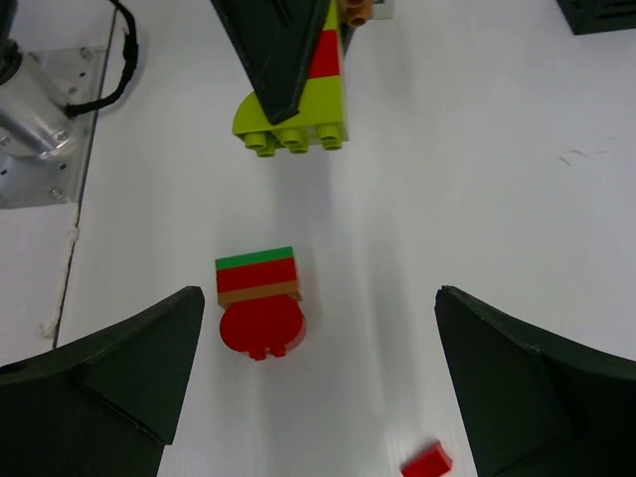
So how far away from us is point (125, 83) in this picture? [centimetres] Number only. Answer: 40.8
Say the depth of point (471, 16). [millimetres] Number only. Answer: 442
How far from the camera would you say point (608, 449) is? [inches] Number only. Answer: 2.5
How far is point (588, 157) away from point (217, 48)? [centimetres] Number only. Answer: 40.6
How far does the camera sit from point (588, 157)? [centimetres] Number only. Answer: 36.6
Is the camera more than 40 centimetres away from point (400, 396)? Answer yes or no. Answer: No
